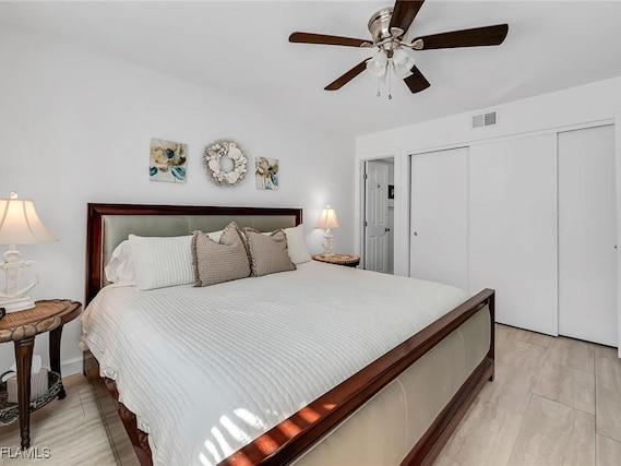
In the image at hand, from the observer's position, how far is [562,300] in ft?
9.06

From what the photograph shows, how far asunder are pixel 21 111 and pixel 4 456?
1974 mm

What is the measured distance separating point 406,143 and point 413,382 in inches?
131

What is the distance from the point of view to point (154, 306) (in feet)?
5.31

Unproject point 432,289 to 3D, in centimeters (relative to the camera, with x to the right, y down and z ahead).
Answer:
(80, 37, 190)

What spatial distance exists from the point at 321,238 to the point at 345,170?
43.7 inches

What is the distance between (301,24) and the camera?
1881 mm

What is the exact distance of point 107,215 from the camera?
227cm

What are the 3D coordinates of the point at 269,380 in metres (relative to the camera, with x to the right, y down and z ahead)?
(-0.12, 0.45, 0.90)

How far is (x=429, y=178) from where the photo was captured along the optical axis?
3.71 metres

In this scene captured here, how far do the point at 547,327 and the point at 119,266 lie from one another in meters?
3.82

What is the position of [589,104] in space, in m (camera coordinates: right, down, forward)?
(2.50, -1.15, 2.53)

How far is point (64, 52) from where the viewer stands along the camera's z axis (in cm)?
215

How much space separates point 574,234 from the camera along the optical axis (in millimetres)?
2687

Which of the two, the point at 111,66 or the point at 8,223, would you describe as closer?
the point at 8,223

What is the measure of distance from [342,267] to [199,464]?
2199mm

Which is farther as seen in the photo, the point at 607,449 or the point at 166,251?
the point at 166,251

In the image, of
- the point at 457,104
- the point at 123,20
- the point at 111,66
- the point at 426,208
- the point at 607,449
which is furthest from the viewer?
the point at 426,208

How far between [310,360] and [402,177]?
132 inches

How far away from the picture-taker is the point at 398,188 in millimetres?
3974

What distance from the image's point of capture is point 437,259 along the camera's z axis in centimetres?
368

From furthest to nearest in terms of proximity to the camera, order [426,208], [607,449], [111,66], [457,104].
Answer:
[426,208] → [457,104] → [111,66] → [607,449]

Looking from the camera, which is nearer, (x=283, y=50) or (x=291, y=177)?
(x=283, y=50)
